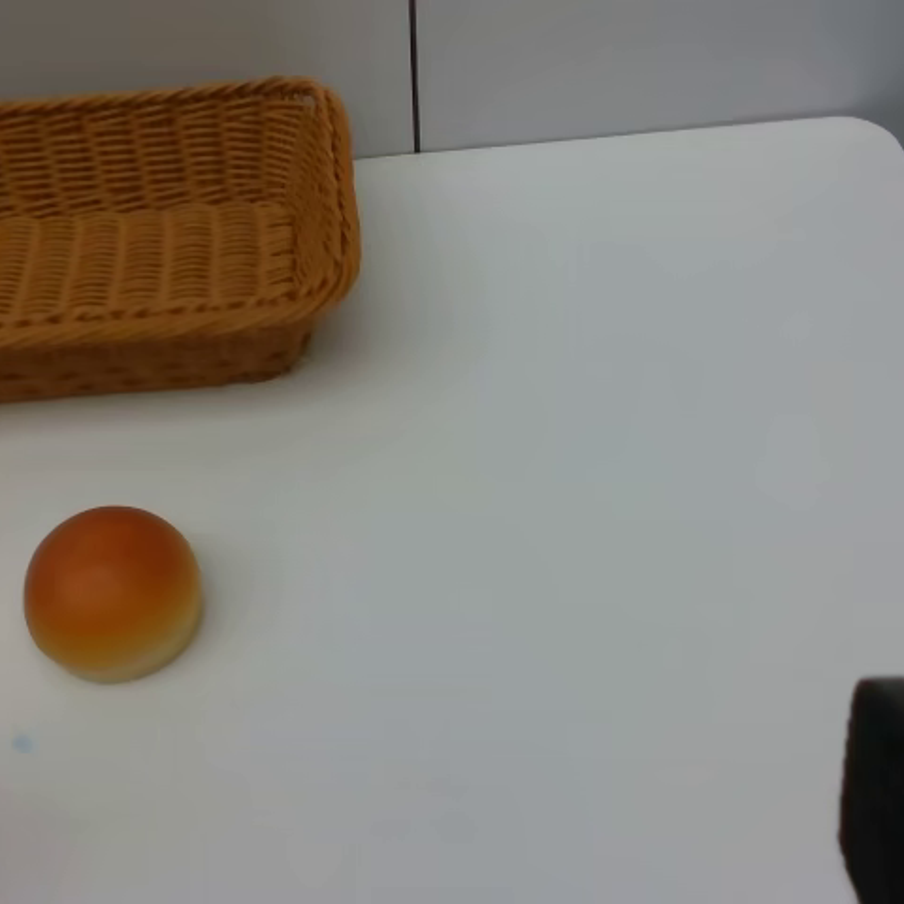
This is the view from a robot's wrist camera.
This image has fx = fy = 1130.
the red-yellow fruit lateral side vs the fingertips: left
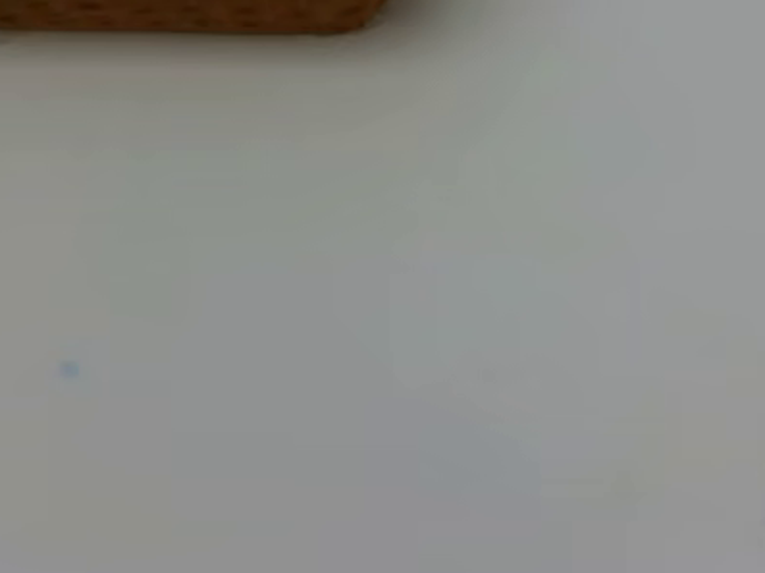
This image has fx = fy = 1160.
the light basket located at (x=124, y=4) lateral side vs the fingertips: left
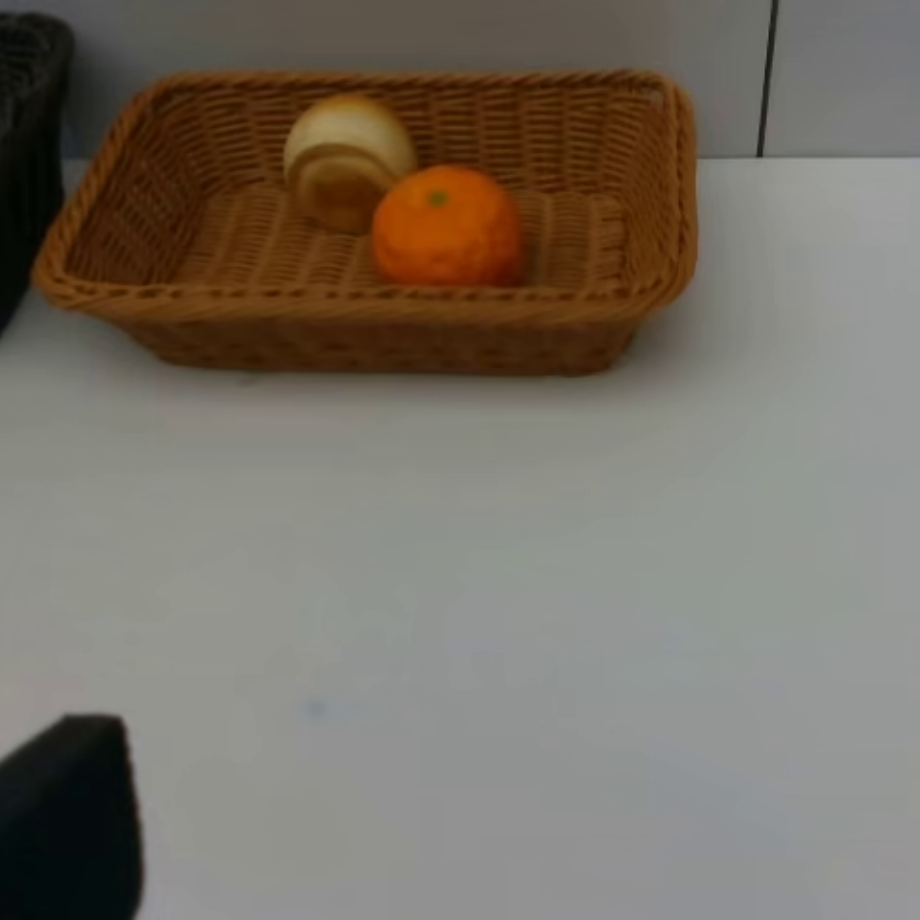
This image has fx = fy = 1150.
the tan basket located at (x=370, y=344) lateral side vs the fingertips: left
